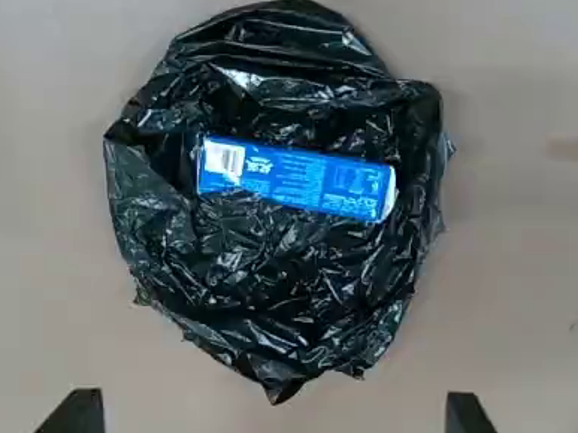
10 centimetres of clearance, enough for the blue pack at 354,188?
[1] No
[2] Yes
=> [2]
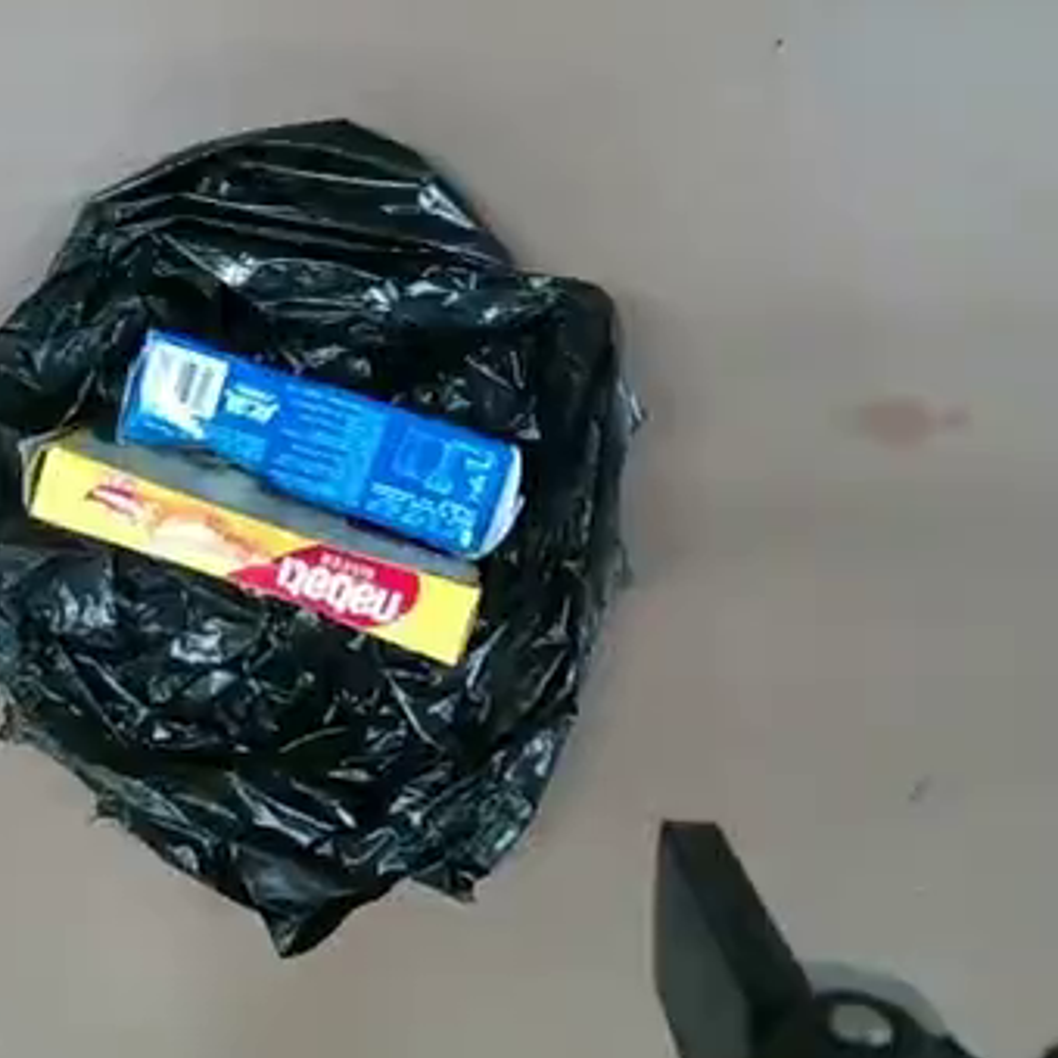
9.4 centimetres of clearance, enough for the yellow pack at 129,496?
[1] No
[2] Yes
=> [2]
